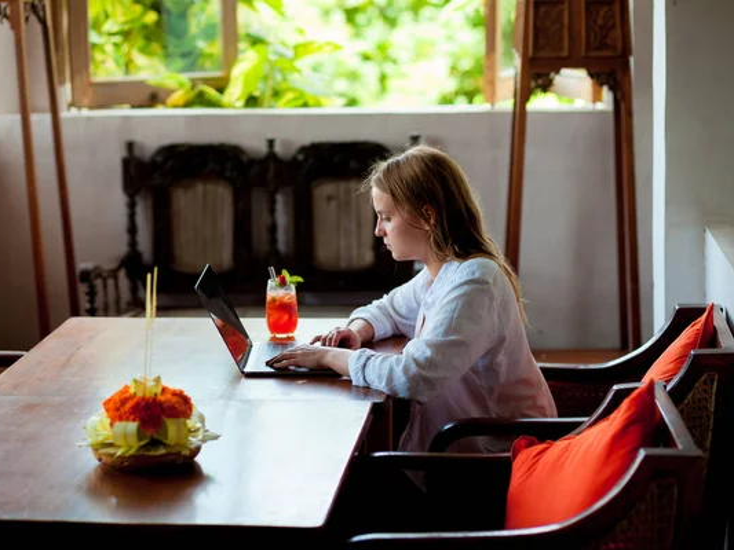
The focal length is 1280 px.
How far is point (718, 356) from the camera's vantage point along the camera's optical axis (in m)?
2.23

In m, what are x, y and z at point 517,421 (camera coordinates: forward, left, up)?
(2.53, -0.30, -0.29)

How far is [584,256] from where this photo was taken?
547 cm

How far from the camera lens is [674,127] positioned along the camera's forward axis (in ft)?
11.9

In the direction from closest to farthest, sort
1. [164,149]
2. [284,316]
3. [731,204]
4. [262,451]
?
[262,451] < [284,316] < [731,204] < [164,149]

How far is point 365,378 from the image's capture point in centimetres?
258

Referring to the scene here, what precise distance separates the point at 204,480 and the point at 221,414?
0.39 meters

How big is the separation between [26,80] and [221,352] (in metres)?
2.33

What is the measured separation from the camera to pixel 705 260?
364 centimetres

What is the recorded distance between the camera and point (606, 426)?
1.94 m

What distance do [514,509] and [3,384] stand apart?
1.13 m

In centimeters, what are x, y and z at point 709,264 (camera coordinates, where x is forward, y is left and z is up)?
(352, -94, 3)

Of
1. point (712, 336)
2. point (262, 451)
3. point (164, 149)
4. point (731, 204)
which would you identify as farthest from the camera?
point (164, 149)

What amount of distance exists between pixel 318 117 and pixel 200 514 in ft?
12.4

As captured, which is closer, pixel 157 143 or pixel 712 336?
pixel 712 336

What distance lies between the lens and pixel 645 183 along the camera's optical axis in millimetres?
5276

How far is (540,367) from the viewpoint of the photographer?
9.73 ft

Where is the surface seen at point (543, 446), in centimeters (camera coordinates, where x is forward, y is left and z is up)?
(219, -30, -29)

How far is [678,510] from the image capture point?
1773mm

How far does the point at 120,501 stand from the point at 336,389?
0.78m

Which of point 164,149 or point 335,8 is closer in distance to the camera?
point 164,149

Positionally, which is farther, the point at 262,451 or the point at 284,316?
the point at 284,316

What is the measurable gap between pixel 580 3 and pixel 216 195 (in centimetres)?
169
